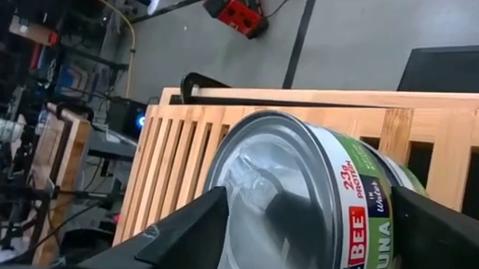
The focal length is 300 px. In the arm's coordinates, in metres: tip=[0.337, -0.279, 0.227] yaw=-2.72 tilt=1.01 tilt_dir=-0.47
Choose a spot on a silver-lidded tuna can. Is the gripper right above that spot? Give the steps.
Silver-lidded tuna can: at (307, 228)
Spot straight below the gripper: (315, 204)
Error right in the picture ≈ 0.008 m (measured in the arm's xy plane; from this camera angle, the point appears left of the landing spot)
Error up in the picture ≈ -0.010 m
Picture right, in the arm's axes = (cos(yaw), sin(yaw)) = (cos(-2.72), sin(-2.72)) = (-0.912, -0.409)
Picture up, in the arm's axes = (-sin(yaw), cos(yaw)) = (0.409, -0.912)
Move = error right × picture right + error up × picture up = 0.008 × (-0.912, -0.409) + (-0.010) × (0.409, -0.912) = (-0.011, 0.006) m
Goal = tip + move = (0.337, -0.279) + (-0.011, 0.006) = (0.326, -0.273) m
Distance to move = √((-0.011)² + 0.006²) = 0.013 m
Lined up (within 0.02 m)? 0.013 < 0.02, so yes
